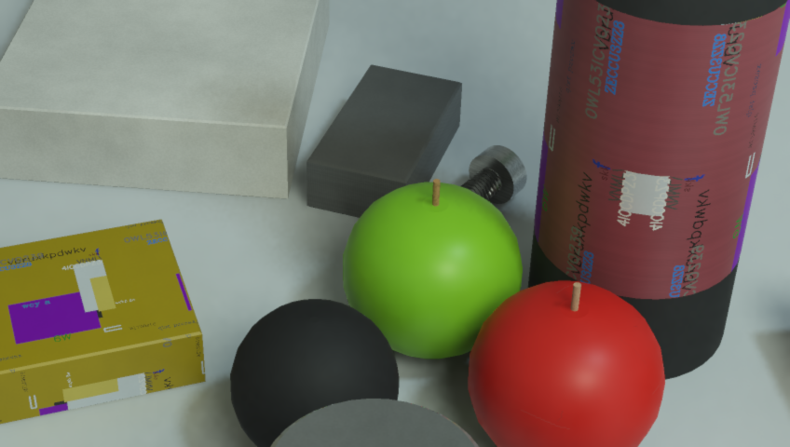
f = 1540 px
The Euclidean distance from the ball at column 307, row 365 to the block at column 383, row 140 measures 170 mm.
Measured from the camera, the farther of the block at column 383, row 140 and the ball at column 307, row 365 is the block.
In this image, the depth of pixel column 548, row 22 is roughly 767 mm.
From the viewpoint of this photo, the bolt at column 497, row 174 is 635 mm away.
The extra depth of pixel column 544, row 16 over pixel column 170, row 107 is 141 mm.
